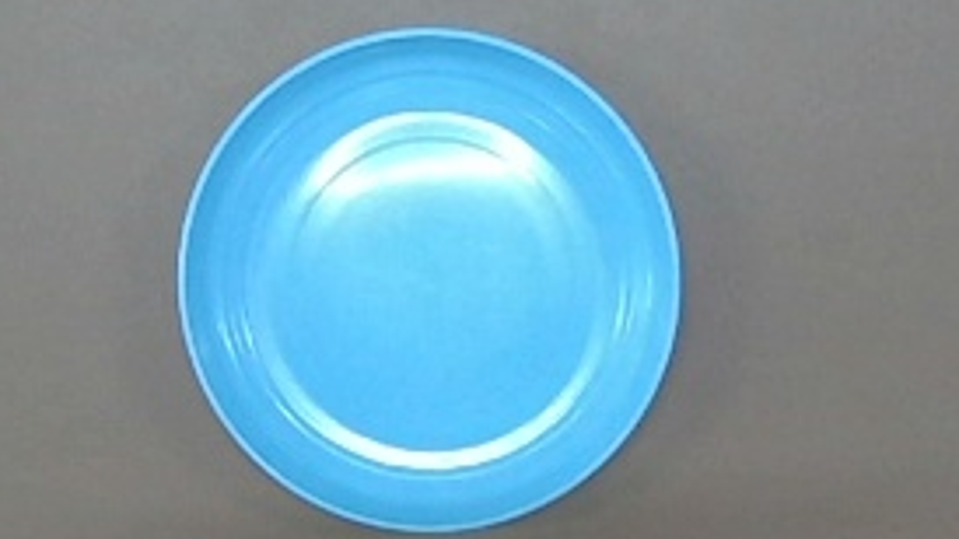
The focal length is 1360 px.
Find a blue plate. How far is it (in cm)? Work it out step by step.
Pixel: (428, 281)
Opposite edges: (251, 102), (609, 461)
Size in pixels = √((609 − 251)² + (461 − 102)²) = 507 px
True size ≈ 20.0 cm
Distance = focal length × true size / size in pixels = 1360 × 20.0 / 507 = 53.6 cm
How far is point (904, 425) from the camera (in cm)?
56.4
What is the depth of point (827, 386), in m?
0.56
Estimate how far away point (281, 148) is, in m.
0.54
